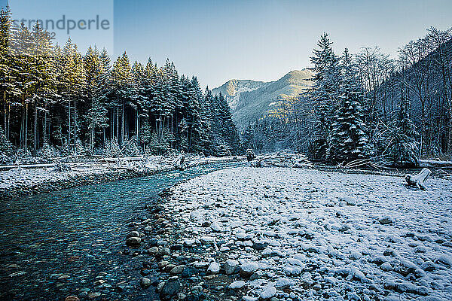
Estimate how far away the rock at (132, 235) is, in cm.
499.2
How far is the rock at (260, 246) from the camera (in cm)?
408.2
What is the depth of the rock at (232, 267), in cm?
342.8
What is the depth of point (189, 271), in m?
3.45
